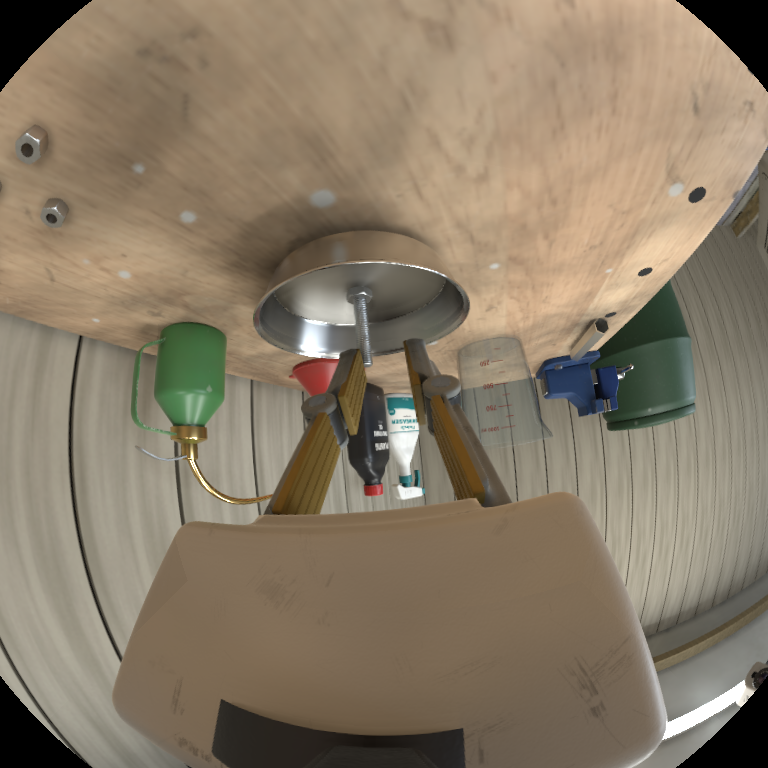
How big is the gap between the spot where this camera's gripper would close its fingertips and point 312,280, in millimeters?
82

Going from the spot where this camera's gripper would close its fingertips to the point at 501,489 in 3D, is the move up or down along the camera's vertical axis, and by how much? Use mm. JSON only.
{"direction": "down", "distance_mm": 38}

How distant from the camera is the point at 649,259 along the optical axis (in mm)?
171

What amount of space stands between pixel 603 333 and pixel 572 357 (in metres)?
0.149

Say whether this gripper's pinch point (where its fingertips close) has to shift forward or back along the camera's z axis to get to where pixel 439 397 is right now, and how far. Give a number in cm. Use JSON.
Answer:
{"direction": "back", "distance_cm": 5.5}

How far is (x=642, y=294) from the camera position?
0.239m

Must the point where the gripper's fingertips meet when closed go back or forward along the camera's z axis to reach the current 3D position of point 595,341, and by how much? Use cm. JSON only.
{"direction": "forward", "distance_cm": 16.9}

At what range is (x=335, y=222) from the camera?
0.149 meters

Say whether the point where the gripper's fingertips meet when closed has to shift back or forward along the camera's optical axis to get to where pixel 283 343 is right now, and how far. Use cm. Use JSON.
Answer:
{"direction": "forward", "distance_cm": 5.1}

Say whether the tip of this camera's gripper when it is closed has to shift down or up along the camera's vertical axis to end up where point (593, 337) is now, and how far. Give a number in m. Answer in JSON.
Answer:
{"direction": "up", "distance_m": 0.060}

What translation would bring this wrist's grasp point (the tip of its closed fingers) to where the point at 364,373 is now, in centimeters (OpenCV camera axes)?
(-1.3, -0.1, 1.4)

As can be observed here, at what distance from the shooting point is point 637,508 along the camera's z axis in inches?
36.54

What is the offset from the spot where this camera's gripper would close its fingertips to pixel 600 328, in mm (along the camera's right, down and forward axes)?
(315, -75, 164)

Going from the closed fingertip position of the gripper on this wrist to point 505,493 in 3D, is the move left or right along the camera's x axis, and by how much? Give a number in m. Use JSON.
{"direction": "right", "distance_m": 0.036}

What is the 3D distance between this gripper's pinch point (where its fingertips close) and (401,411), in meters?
0.541

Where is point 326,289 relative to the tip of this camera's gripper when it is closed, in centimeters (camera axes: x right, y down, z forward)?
(-4.2, -6.2, 2.8)

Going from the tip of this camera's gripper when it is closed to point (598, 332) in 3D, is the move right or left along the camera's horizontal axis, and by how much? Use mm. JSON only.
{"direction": "right", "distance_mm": 288}

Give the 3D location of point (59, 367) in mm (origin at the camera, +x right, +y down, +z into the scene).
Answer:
(-344, -18, 168)
